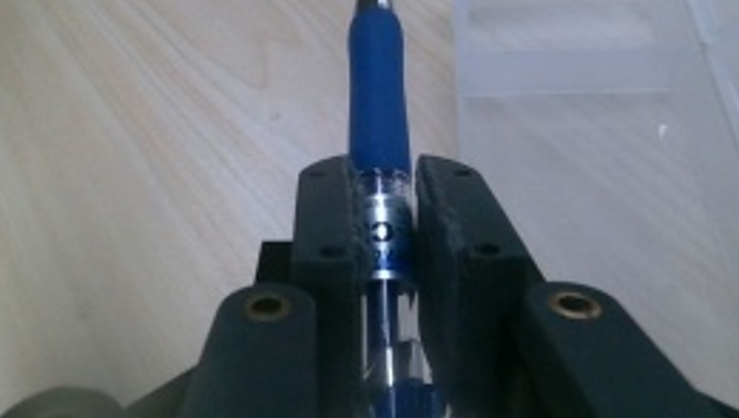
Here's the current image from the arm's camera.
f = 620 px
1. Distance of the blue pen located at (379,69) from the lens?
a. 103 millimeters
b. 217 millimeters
a
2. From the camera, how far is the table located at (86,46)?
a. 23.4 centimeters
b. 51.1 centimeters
a
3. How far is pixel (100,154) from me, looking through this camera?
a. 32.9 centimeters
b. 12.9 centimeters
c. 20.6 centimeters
c
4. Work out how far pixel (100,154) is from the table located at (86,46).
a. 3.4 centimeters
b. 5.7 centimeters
b
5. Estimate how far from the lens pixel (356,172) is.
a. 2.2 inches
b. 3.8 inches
b
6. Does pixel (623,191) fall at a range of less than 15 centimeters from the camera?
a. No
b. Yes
a
